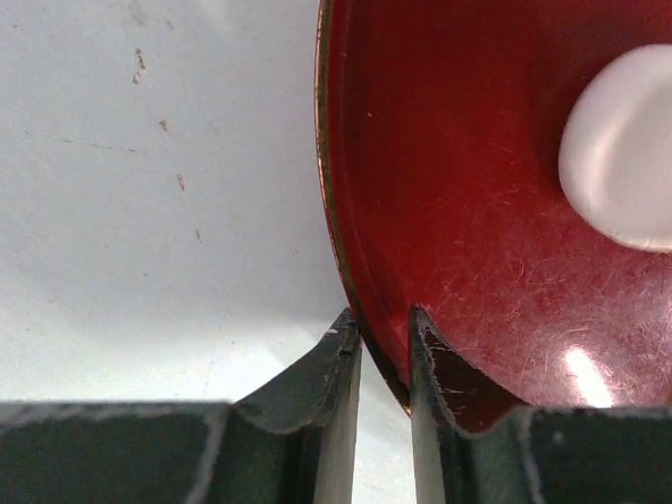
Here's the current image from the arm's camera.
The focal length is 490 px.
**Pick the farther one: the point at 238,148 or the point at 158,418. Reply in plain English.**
The point at 238,148 is the farther one.

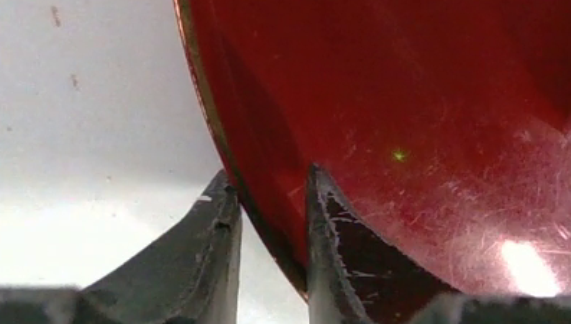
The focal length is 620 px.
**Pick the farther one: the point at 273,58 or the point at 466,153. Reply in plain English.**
The point at 466,153 is the farther one.

